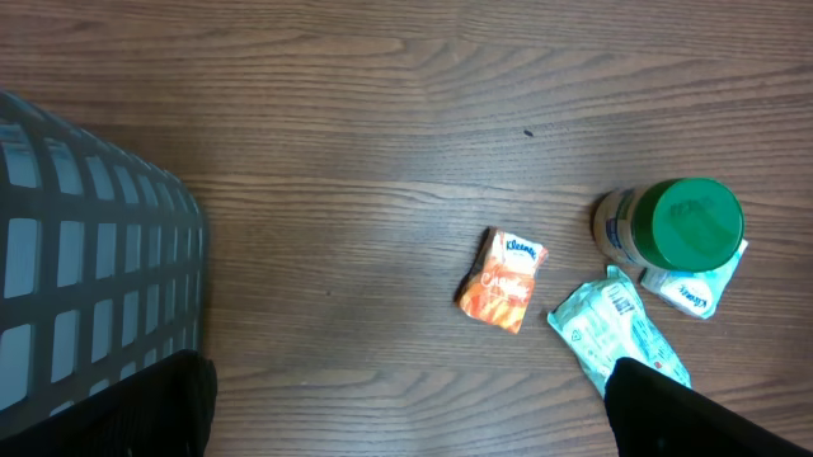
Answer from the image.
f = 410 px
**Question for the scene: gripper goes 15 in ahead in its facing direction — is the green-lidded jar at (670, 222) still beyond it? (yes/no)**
No.

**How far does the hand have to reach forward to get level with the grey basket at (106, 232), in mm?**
Approx. 101 mm.

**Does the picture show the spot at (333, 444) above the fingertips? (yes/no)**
No.

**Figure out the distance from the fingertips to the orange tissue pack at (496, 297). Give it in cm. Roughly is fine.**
Close to 24 cm.

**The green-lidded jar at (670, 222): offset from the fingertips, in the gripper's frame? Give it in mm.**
Move 178 mm to the right, 46 mm down and 181 mm forward.

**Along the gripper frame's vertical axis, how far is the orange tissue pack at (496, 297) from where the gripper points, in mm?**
It's 121 mm down.

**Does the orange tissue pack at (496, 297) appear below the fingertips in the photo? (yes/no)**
No.

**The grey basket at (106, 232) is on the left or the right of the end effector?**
Left, judging by the image.

